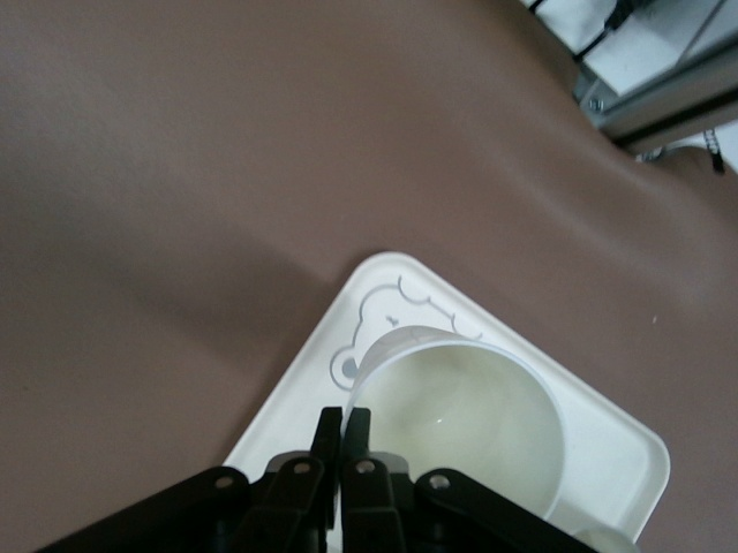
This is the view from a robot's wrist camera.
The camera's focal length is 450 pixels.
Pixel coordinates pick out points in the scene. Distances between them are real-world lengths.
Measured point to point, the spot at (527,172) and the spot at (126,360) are 0.318 m apart.
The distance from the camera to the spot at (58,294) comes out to 0.281 m.
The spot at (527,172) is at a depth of 0.348 m.
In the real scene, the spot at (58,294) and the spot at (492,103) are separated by 0.332 m, point to point.
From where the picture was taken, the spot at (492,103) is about 0.343 m away.
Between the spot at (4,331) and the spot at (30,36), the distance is 0.186 m.
